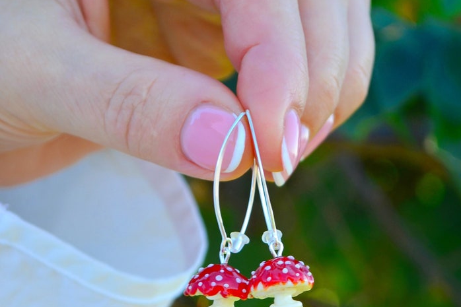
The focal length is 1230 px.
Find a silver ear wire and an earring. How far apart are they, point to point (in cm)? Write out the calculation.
Silver ear wire: at (235, 236), depth: about 25.5 cm
Earring: at (223, 273), depth: about 24.7 cm
Offset in the image plane: about 0.8 cm
Depth offset = 25.5 - 24.7 = 0.8 cm
Distance = sqrt(offset in the image plane^2 + depth offset^2) = sqrt(0.8^2 + 0.8^2) = 1.1 cm
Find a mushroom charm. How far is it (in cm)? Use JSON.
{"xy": [282, 286], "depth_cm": 24.2}
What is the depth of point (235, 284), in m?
0.247
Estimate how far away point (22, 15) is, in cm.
24.7
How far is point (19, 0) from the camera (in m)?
0.249
